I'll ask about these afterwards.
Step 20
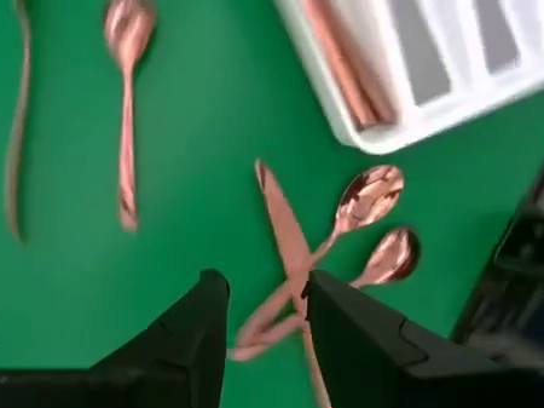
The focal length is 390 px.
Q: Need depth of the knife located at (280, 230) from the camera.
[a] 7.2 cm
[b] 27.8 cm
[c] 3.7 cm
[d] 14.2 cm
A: [b]
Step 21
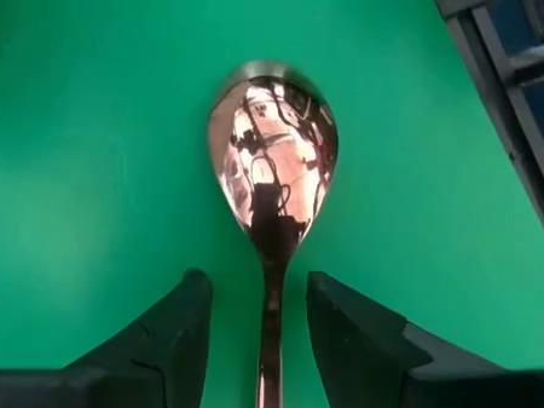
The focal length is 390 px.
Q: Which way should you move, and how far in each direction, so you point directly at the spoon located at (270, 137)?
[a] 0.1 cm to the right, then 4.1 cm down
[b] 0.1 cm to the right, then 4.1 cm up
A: [b]
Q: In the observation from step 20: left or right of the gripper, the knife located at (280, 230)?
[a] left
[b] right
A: [b]
